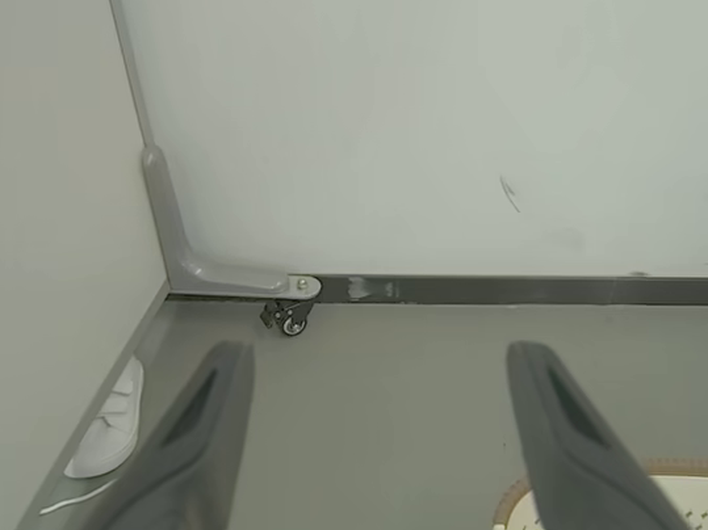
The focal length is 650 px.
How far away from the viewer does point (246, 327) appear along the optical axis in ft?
2.870

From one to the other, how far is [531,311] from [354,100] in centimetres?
37.3

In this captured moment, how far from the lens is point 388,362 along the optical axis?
0.804 metres

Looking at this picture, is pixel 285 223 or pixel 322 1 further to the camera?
pixel 285 223

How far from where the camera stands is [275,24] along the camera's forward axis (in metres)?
0.702

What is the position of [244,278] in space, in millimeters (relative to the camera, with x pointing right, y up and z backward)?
(-137, -19, -830)

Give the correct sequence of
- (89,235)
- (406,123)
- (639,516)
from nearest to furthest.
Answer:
(639,516) → (89,235) → (406,123)

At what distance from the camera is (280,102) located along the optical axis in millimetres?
752

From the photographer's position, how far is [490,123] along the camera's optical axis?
0.743 meters

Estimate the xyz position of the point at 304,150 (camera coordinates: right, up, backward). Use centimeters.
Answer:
(-5.9, 13.8, -78.5)

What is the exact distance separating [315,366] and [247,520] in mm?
220

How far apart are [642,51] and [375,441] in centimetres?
51.7

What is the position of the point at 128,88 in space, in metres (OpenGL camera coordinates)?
(-0.249, 0.195, -0.728)

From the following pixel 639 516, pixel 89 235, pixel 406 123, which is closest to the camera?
pixel 639 516

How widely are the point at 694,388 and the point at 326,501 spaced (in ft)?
1.474

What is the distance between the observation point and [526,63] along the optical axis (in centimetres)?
70.0

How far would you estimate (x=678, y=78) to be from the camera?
2.268ft

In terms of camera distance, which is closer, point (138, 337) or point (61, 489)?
point (61, 489)

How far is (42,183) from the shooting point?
0.575 m

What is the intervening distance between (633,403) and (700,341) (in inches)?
6.11

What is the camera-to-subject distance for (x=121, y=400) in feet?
2.369

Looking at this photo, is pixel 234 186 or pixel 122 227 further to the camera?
pixel 234 186

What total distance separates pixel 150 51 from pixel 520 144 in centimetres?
43.6
